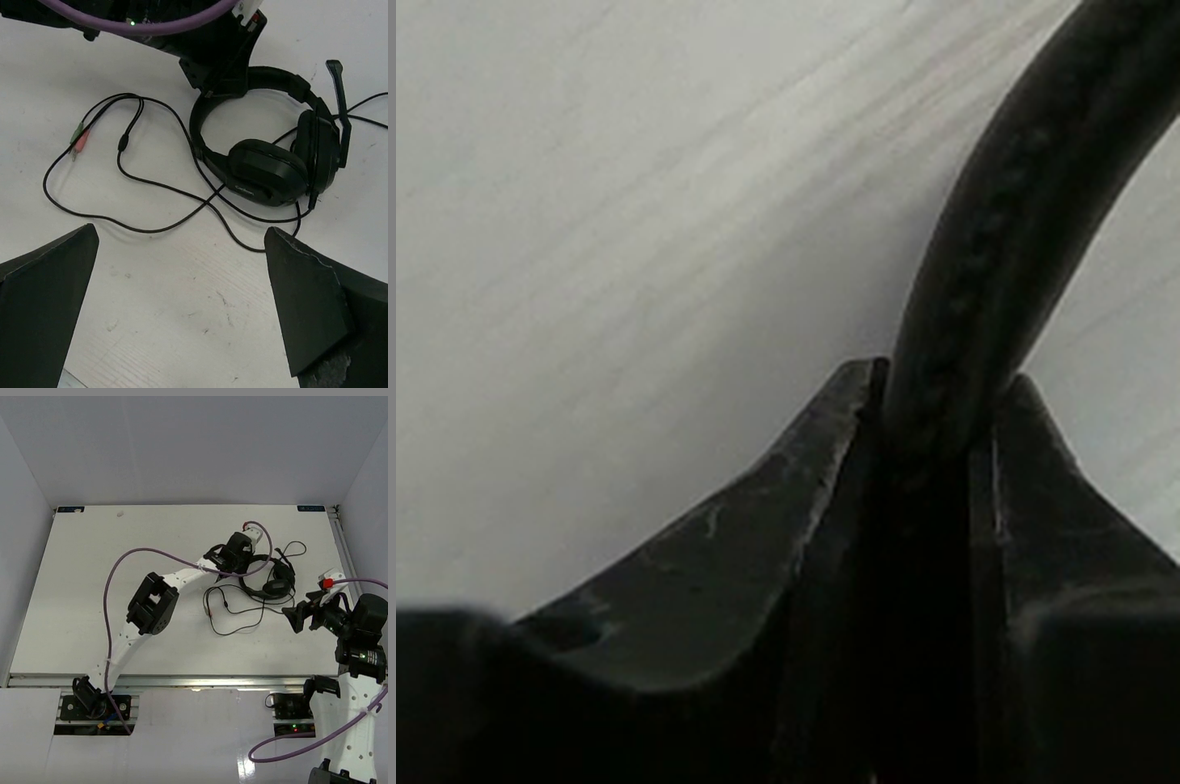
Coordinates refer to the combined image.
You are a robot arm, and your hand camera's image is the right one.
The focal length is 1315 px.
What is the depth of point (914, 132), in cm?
15.2
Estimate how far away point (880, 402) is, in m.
0.12
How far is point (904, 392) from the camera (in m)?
0.12
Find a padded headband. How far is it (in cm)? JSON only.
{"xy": [1078, 108], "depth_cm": 11.5}
